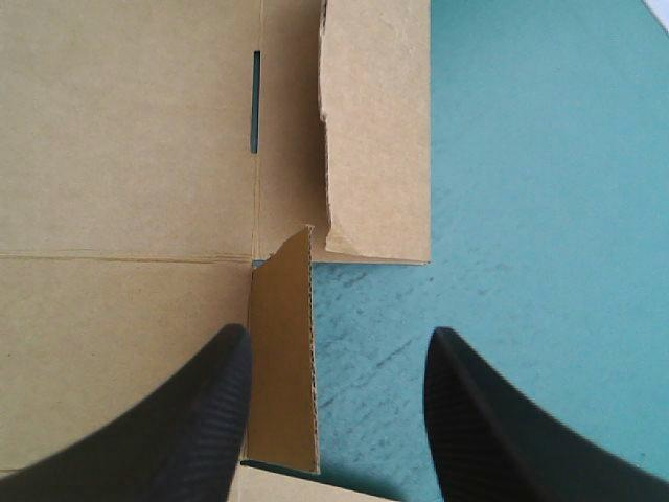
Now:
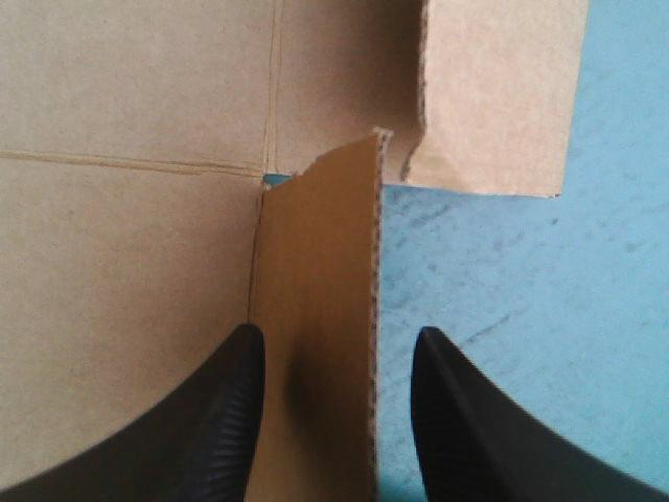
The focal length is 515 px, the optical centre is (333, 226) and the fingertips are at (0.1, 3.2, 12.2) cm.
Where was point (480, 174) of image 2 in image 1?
[366, 246]
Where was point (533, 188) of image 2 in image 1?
[404, 256]
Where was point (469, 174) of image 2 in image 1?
[359, 246]
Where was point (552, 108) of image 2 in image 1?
[410, 212]
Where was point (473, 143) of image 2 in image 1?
[359, 231]
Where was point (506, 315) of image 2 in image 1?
[409, 340]
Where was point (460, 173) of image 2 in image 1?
[353, 245]
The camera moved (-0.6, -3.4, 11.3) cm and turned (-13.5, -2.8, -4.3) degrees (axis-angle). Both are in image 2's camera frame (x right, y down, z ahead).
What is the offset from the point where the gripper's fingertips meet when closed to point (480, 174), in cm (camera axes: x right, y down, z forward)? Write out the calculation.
Same point in image 1: (366, 246)
Lens distortion: small
Corrected for the turn = (366, 246) rotated by (13.5, 2.8, 4.3) degrees = (395, 127)
Disparity in x = 395 − 480 = -85 px
Pixels from centre = 395 − 333 = 62 px
Depth = (focal length × move right − pixels from centre × move ahead) ÷ disparity = (515 × (-0.6) − 62 × 11.3) ÷ (-85) = (-309 − 700.6) ÷ (-85) = -1009.6 ÷ (-85) = 11.9 cm
Right of the camera = (x − centre x) × depth ÷ focal length = (480 − 333) × 11.9 ÷ 515 = 3.4 cm
Down from the camera = (y − centre y) × depth ÷ focal length = (174 − 226) × 11.9 ÷ 515 = -1.2 cm
Offset = (right, down, depth) − fingertips = (3.4, -1.2, 11.9) − (0.1, 3.2, 12.2) = (3.3, -4.4, -0.3) cm
If I closed now, would that point be between the fingertips? no
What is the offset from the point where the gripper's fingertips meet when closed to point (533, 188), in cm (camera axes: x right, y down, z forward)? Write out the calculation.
Same point in image 1: (404, 256)
Lens distortion: small
Corrected for the turn = (404, 256) rotated by (13.5, 2.8, 4.3) degrees = (433, 140)
Disparity in x = 433 − 533 = -100 px
Pixels from centre = 433 − 333 = 100 px
Depth = (focal length × move right − pixels from centre × move ahead) ÷ disparity = (515 × (-0.6) − 100 × 11.3) ÷ (-100) = (-309 − 1130) ÷ (-100) = -1439 ÷ (-100) = 14.4 cm
Right of the camera = (x − centre x) × depth ÷ focal length = (533 − 333) × 14.4 ÷ 515 = 5.6 cm
Down from the camera = (y − centre y) × depth ÷ focal length = (188 − 226) × 14.4 ÷ 515 = -1.1 cm
Offset = (right, down, depth) − fingertips = (5.6, -1.1, 14.4) − (0.1, 3.2, 12.2) = (5.5, -4.3, 2.2) cm
If I closed now, would that point be between the fingertips? no
